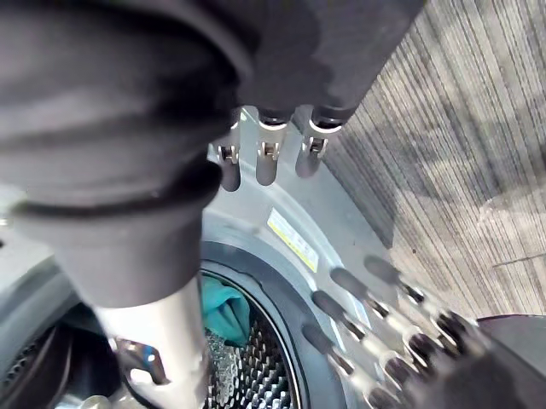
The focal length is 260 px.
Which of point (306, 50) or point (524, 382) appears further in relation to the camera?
point (524, 382)

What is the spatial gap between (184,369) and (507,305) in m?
0.805

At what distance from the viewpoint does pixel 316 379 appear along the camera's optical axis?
13.23 inches

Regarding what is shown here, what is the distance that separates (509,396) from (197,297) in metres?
0.167

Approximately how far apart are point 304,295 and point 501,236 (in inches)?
16.96

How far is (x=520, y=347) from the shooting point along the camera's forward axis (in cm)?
34.9

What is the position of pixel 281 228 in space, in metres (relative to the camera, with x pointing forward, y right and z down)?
(0.341, 0.021, 0.017)

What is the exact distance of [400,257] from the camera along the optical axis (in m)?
0.581

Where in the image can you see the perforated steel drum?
(256, 374)

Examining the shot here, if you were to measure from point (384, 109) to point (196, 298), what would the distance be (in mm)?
432

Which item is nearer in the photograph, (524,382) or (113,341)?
(113,341)

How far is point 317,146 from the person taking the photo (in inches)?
6.10

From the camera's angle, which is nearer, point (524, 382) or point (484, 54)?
point (524, 382)

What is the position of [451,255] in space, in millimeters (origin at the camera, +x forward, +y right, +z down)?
(543, 389, 81)

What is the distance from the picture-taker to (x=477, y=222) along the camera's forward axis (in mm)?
482

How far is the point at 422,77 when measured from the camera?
36.5cm

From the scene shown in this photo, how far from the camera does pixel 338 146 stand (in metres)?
0.456

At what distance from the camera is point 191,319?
69mm
